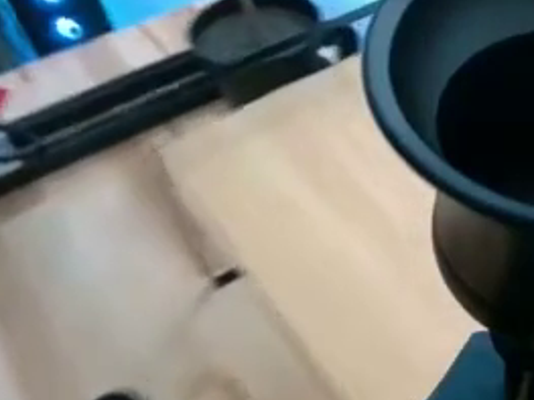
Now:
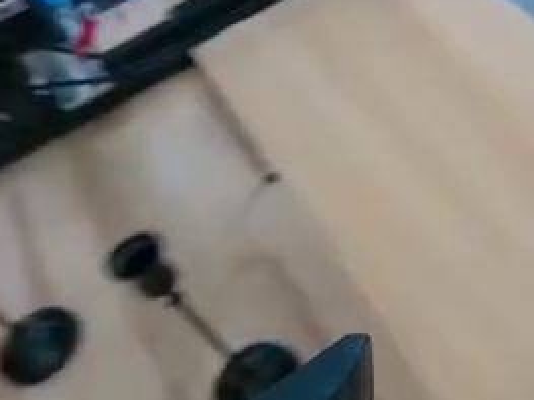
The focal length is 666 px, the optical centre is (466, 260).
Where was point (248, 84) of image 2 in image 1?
[227, 195]
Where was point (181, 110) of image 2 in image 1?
[106, 195]
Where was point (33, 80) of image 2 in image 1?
out of view
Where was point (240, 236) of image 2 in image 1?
[185, 350]
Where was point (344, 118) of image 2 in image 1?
[347, 244]
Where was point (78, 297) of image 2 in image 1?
out of view
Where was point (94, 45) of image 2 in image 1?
out of view
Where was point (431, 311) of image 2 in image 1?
out of view
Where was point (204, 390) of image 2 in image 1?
out of view
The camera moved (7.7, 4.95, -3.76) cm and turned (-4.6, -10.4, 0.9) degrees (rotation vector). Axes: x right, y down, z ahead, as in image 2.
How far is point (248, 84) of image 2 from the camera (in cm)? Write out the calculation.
In image 1: (227, 195)
Lens distortion: small
With the camera's turn undone = (227, 195) rotated by (4.6, 10.4, -0.9) degrees = (353, 147)
Disparity in x = 353 − 248 = 105 px
Pixels from centre = 353 − 466 = -113 px
Depth = (focal length × move right − pixels from centre × move ahead) ÷ disparity = (666 × 7.7 − (-113) × (-3.76)) ÷ 105 = (5128.2 − 424.88) ÷ 105 = 4703.32 ÷ 105 = 44.8 cm
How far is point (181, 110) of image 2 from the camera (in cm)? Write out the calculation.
In image 1: (106, 195)
Lens distortion: small
With the camera's turn undone = (106, 195) rotated by (4.6, 10.4, -0.9) degrees = (246, 152)
Disparity in x = 246 − 181 = 65 px
Pixels from centre = 246 − 466 = -220 px
Depth = (focal length × move right − pixels from centre × move ahead) ÷ disparity = (666 × 7.7 − (-220) × (-3.76)) ÷ 65 = (5128.2 − 827.2) ÷ 65 = 4301 ÷ 65 = 66.2 cm
